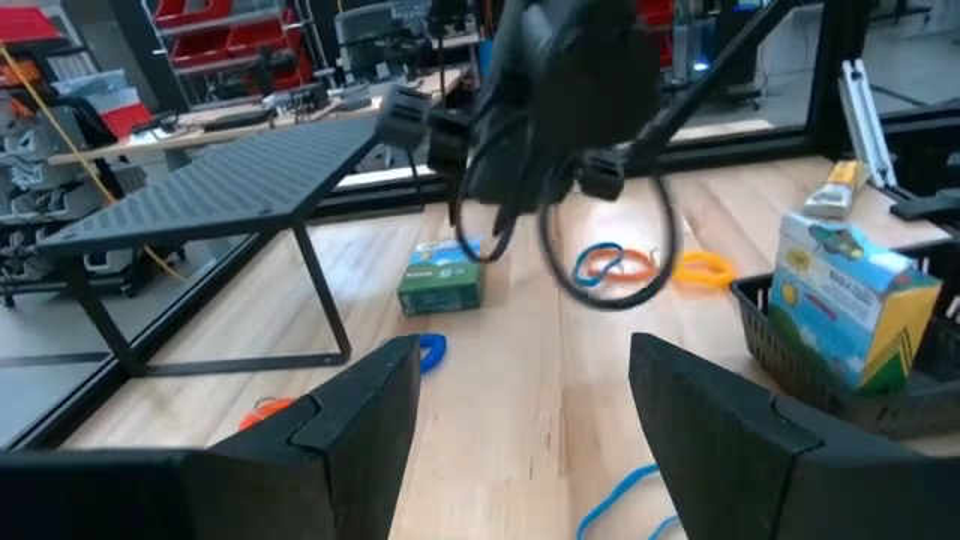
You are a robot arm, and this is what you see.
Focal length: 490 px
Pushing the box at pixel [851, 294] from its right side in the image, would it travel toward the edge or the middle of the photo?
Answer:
the middle
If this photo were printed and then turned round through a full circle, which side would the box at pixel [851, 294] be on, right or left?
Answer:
right
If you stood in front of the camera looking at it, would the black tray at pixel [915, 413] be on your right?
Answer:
no
